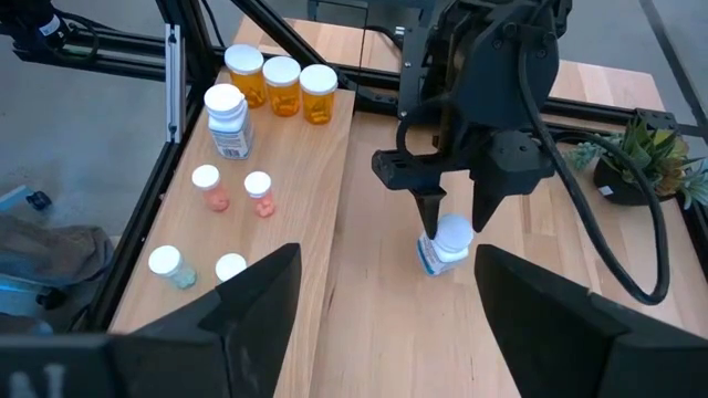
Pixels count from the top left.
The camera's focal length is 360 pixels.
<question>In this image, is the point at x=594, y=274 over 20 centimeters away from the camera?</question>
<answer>yep</answer>
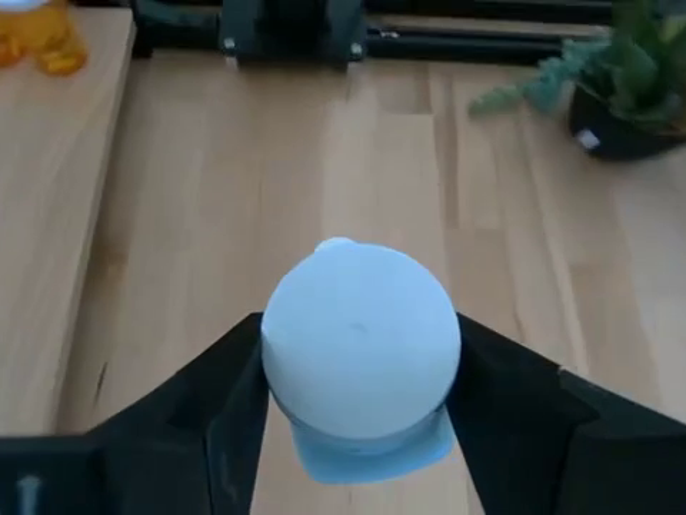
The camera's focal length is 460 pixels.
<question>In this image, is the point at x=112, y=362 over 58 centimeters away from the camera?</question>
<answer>nope</answer>
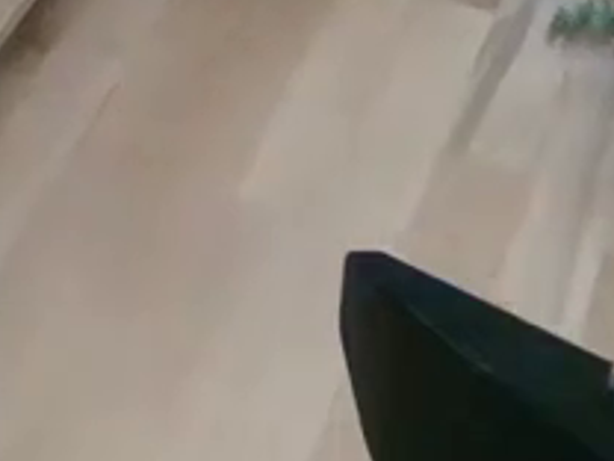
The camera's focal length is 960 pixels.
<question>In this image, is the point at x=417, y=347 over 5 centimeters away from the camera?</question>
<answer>yep</answer>
